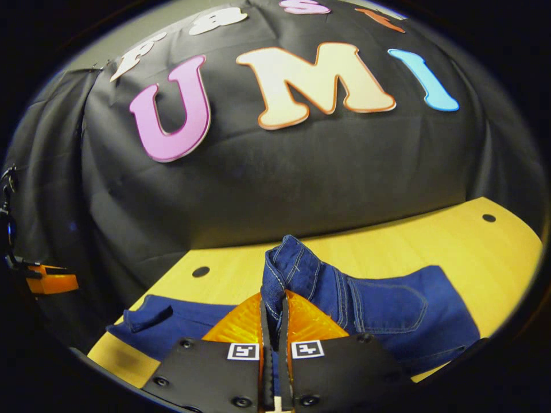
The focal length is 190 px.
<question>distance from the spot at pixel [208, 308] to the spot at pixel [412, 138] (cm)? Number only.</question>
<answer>65.4</answer>
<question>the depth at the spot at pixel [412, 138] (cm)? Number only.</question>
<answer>34.2</answer>
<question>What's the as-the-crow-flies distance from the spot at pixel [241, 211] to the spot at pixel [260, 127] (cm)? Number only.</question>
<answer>24.9</answer>
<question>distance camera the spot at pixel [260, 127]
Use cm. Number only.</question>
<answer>38.5</answer>
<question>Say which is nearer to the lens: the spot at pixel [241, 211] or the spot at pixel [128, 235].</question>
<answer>spot at pixel [241, 211]</answer>
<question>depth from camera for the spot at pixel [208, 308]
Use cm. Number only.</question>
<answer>29.1</answer>
